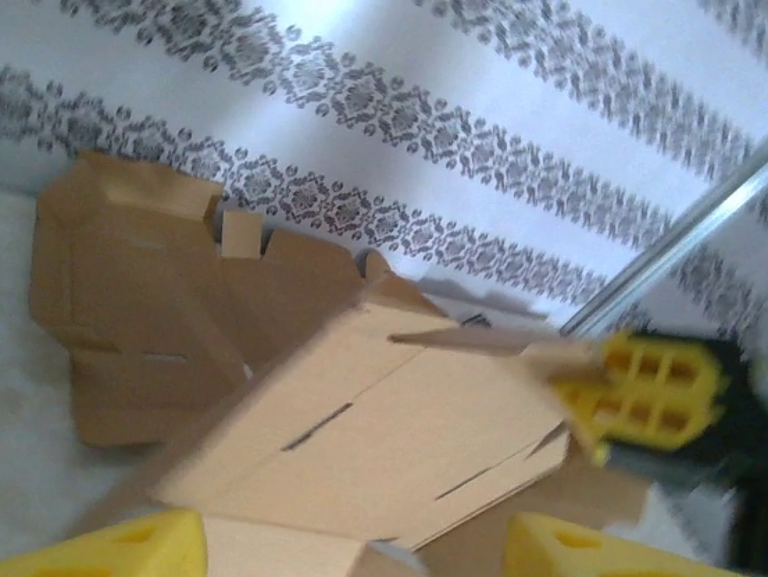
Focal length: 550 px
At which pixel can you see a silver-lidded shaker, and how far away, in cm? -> Not in the image
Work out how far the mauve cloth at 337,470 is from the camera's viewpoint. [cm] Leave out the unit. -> No mauve cloth visible
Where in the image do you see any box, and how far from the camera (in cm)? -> 360,445, 25.1cm
